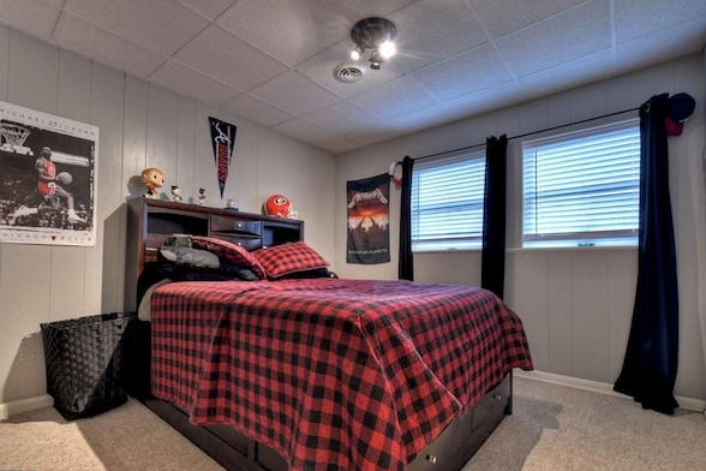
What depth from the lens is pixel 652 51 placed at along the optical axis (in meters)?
2.38

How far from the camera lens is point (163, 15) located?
1.99 meters

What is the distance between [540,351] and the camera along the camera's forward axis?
2882 millimetres

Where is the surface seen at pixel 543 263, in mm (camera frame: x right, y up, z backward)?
(1576, -237, -2929)

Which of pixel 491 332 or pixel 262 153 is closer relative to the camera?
pixel 491 332

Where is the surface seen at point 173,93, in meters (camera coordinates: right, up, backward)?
(-1.51, 1.19, -2.89)

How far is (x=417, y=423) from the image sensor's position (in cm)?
107

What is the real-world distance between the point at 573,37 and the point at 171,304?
287 centimetres

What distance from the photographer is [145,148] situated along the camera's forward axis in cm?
272

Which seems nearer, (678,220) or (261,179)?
(678,220)

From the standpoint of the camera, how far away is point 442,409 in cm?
112

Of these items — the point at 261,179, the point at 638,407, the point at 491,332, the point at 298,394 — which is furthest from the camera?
the point at 261,179

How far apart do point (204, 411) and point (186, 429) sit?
54 centimetres

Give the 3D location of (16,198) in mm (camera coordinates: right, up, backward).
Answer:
(-2081, 225, -2099)

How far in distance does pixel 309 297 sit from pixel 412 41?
184cm

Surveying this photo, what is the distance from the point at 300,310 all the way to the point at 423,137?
302cm

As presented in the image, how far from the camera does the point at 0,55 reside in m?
2.06

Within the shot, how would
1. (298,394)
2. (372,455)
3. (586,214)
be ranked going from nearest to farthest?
(372,455) < (298,394) < (586,214)

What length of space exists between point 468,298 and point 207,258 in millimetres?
1673

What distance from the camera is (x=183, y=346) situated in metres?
1.68

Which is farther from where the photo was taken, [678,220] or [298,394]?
[678,220]

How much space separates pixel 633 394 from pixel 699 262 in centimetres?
97

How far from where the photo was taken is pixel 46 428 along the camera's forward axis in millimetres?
1828
